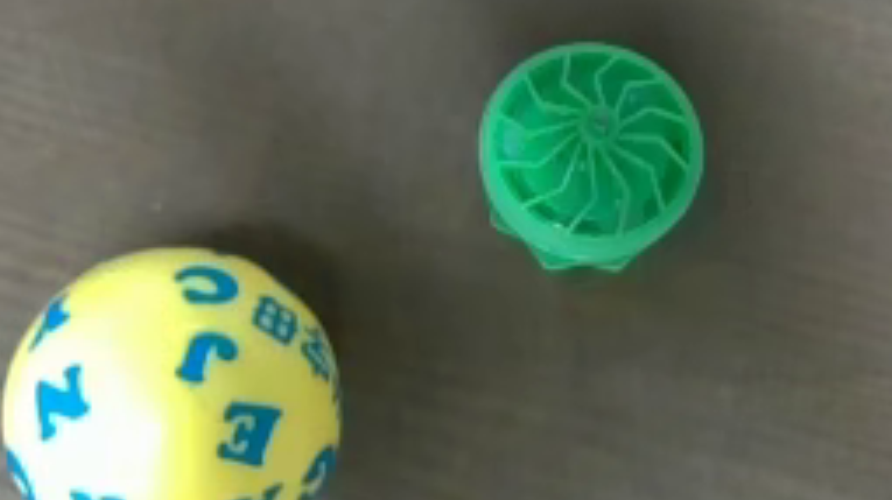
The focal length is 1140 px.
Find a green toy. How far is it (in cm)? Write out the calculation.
Location: (592, 155)
Opposite edges: (509, 231), (667, 73)
Apparent size = √((667 − 509)² + (231 − 73)²) = 223 px
Actual size ≈ 5.2 cm
Distance from the camera = focal length × actual size ÷ apparent size = 1140 × 5.2 ÷ 223 = 26.6 cm
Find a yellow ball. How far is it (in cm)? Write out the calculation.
Location: (173, 379)
Opposite edges: (5, 410), (337, 410)
Apparent size = 337 − 5 = 332 px
Actual size ≈ 6.1 cm
Distance from the camera = focal length × actual size ÷ apparent size = 1140 × 6.1 ÷ 332 = 20.9 cm
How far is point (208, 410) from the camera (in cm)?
20.5
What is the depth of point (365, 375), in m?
0.27
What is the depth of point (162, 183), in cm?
27.7
